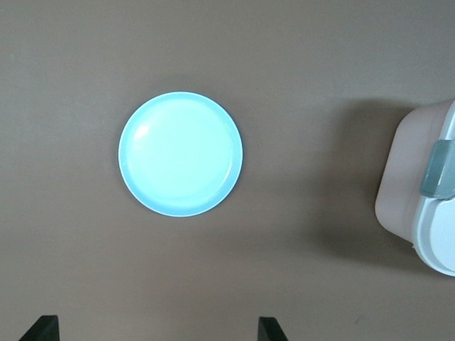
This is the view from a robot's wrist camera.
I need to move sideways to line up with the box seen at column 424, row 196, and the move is twenty-nine centimetres right.
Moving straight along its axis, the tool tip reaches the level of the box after twenty-three centimetres.
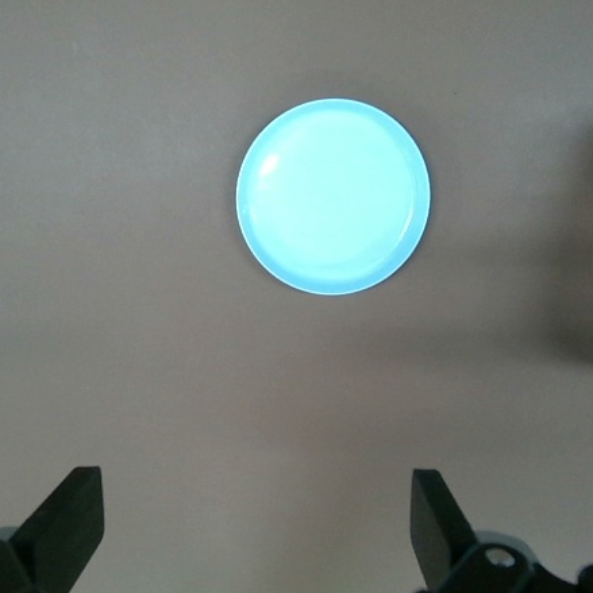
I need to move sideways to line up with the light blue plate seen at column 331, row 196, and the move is five centimetres right.
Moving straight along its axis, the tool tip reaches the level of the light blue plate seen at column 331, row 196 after thirty-six centimetres.
